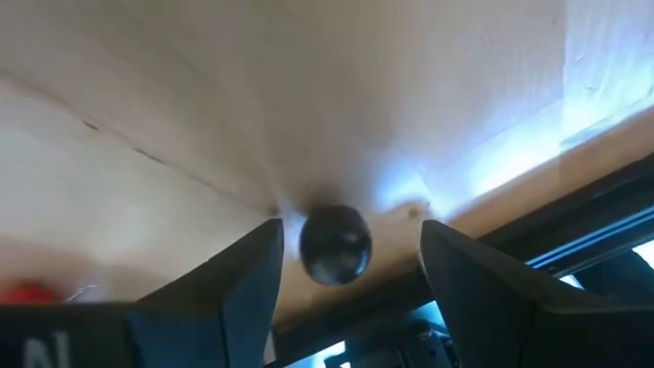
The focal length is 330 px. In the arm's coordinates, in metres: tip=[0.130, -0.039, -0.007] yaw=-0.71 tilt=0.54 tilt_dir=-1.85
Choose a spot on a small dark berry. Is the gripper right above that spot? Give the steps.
Small dark berry: at (335, 245)
Going straight down, the gripper lands at: (358, 240)
Gap right in the image ≈ -0.010 m
Gap up in the image ≈ 0.010 m
Image right, in the arm's axes = (cos(yaw), sin(yaw)) = (cos(-0.71), sin(-0.71)) = (0.758, -0.652)
Image up, in the arm's axes = (-sin(yaw), cos(yaw)) = (0.652, 0.758)
Move = gap right × image right + gap up × image up = -0.010 × (0.758, -0.652) + 0.010 × (0.652, 0.758) = (-0.001, 0.014) m
Target = tip + move = (0.130, -0.039) + (-0.001, 0.014) = (0.129, -0.025) m
Distance to move = √((-0.001)² + 0.014²) = 0.014 m
Lined up (within 0.02 m)? 0.014 < 0.02, so yes
